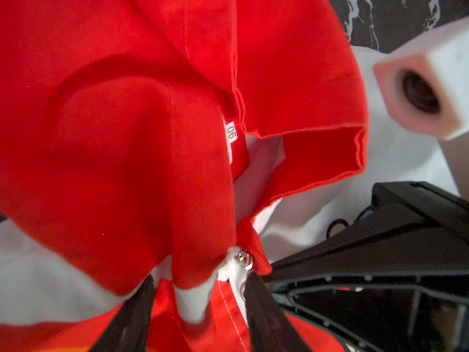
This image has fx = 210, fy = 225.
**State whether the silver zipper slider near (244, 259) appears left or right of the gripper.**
right

